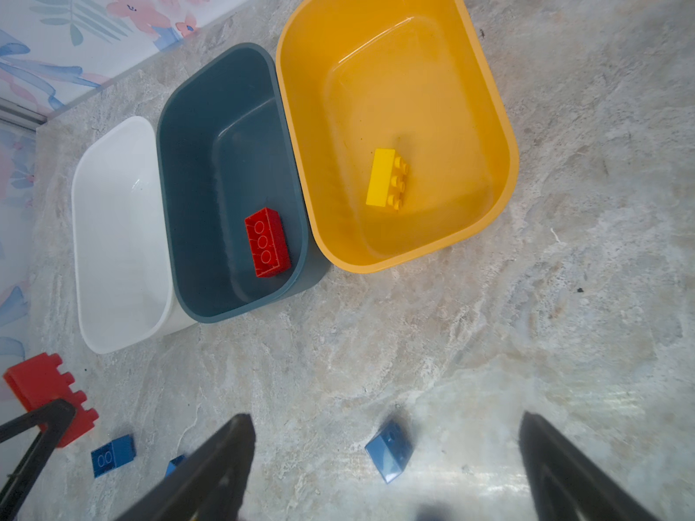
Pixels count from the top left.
Measured from the gripper's fingertips, the closer of the yellow tub at (384, 73) and the yellow lego at (387, 187) is the yellow lego.
Compared with the dark teal container at (226, 157), the yellow lego at (387, 187) sits to the right in the photo.
Carrying the dark teal container at (226, 157) to the blue lego at (389, 449) means a horizontal move to the right in the frame.
Pushing the blue lego at (389, 449) to the dark teal container at (226, 157) moves it, in depth from the camera, farther
